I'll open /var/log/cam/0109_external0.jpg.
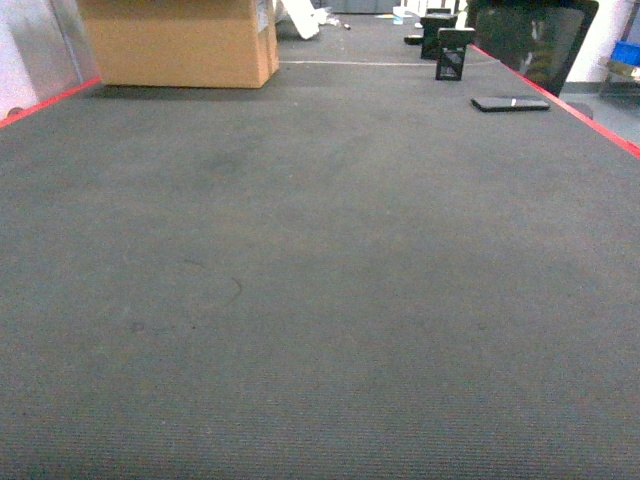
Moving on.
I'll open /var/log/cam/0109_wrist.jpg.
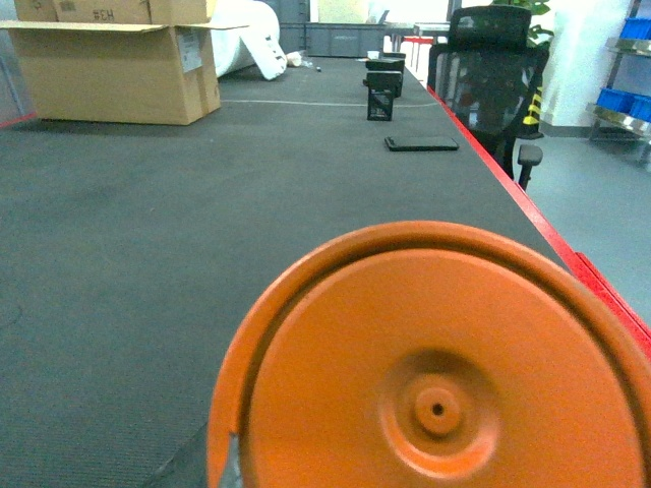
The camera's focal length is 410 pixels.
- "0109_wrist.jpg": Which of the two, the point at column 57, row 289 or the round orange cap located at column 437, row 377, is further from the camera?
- The point at column 57, row 289
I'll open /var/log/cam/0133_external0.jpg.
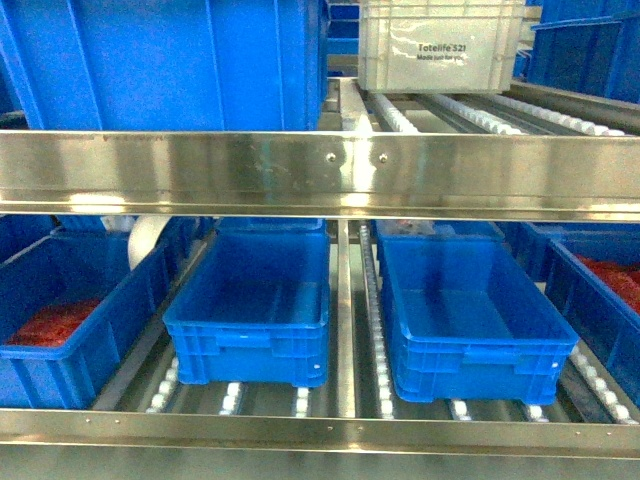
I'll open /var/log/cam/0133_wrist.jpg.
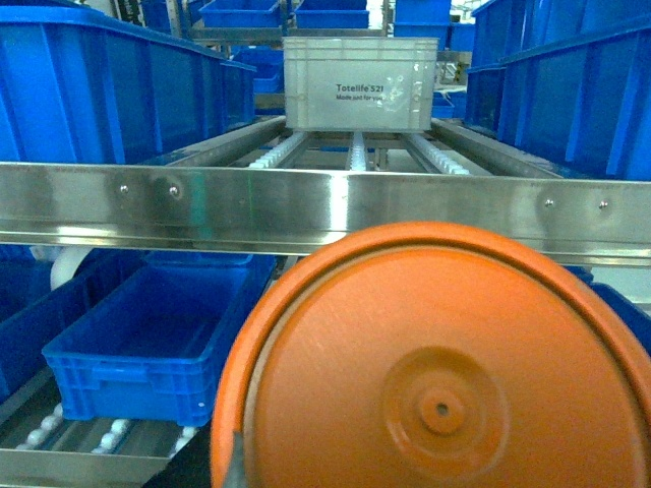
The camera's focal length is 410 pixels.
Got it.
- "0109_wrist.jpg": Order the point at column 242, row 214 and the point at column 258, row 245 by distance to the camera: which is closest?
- The point at column 258, row 245
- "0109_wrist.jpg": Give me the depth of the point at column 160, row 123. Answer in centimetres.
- 115.8 cm
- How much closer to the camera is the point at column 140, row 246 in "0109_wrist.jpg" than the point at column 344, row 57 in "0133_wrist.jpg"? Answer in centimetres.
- 42.9 cm
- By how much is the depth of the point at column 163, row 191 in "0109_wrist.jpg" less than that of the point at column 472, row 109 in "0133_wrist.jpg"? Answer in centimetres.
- 43.0 cm
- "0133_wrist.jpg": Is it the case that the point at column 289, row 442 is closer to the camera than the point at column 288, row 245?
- Yes
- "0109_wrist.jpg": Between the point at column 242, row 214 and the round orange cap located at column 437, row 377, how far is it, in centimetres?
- 60.8 cm
